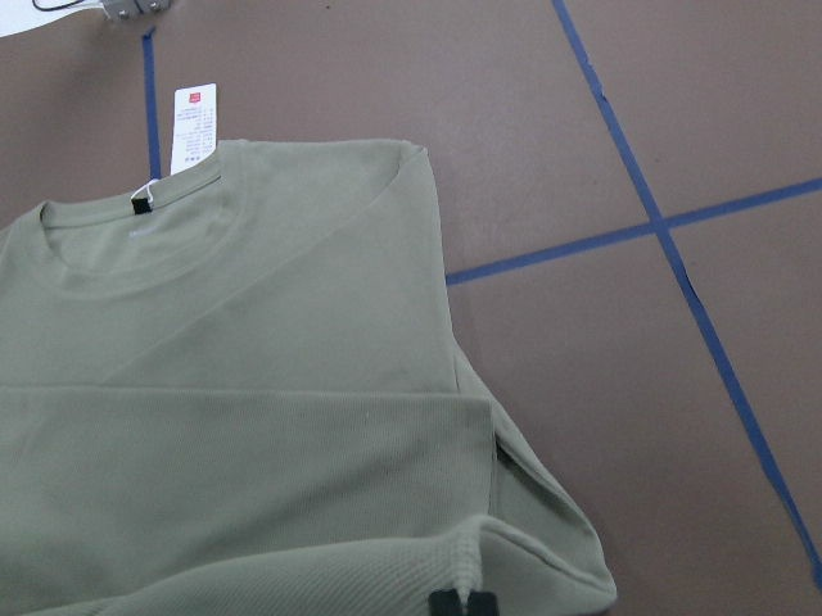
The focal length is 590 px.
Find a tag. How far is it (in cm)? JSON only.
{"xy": [195, 103], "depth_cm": 56.0}
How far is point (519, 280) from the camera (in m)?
0.458
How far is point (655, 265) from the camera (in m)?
0.451
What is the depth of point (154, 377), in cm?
45.0
